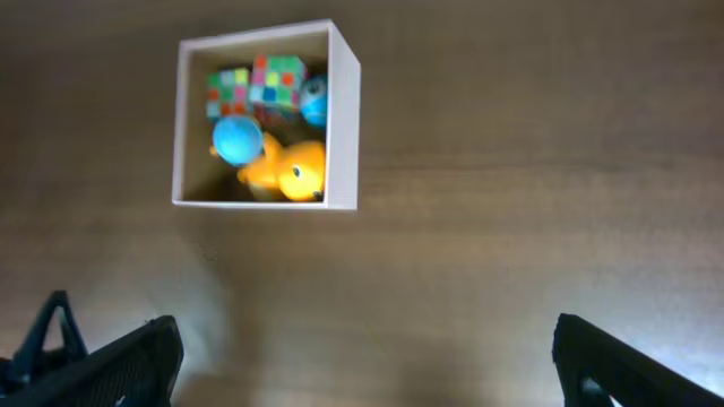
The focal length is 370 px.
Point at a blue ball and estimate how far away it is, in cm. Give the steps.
Pixel: (238, 131)
Edge pixels: (213, 141), (263, 141)
Size in the image = 263 - 213 = 50 px
Physical size ≈ 5.7 cm
Distance from the camera = focal length * physical size / size in the image = 370 * 5.7 / 50 = 42.2 cm
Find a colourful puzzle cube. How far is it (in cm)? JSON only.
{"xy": [227, 96], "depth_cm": 44.9}
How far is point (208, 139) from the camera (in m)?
0.458
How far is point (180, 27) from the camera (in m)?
0.552
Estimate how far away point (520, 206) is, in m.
0.404
